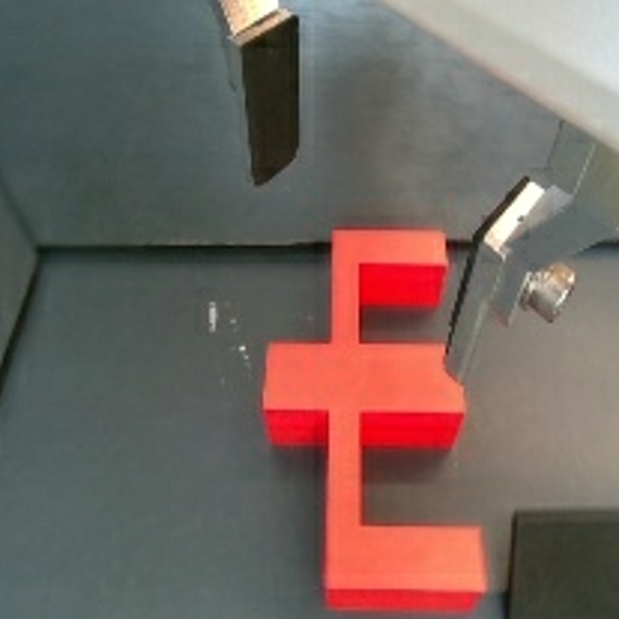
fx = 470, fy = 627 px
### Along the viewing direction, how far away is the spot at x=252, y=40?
149 mm

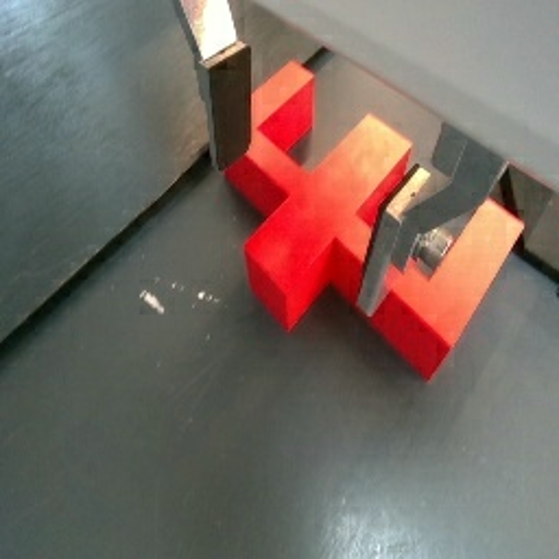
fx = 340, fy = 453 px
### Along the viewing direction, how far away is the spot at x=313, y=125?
245 mm

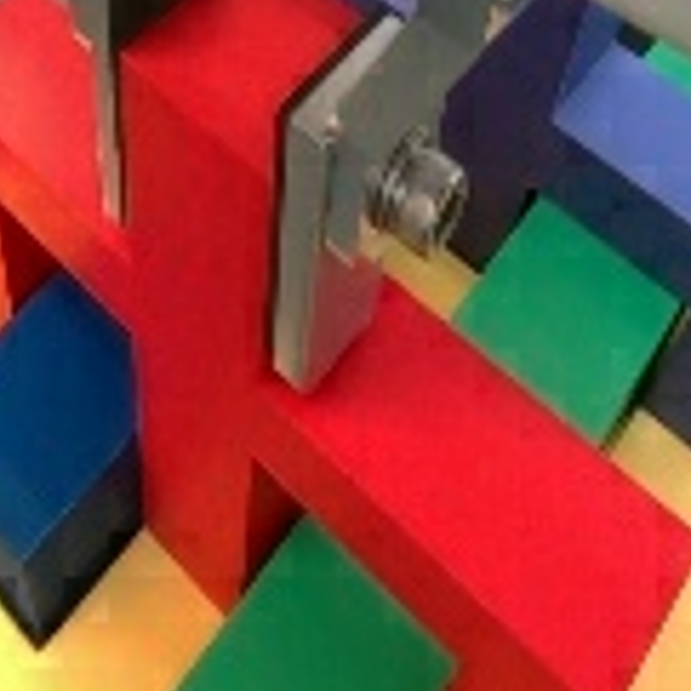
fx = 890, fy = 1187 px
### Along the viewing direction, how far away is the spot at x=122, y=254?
153 mm

